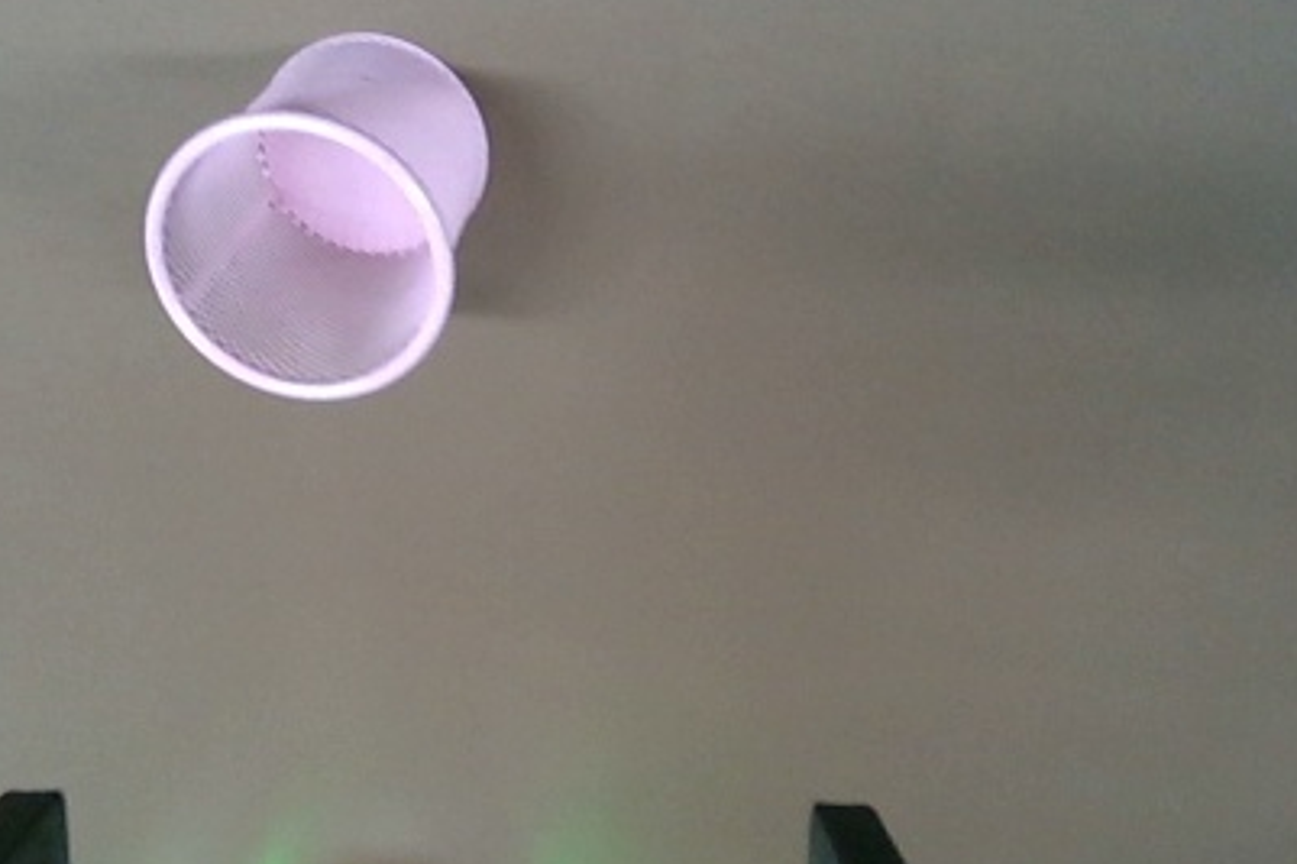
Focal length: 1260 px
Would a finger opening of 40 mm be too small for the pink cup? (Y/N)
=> Y
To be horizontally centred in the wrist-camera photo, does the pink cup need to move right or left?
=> right
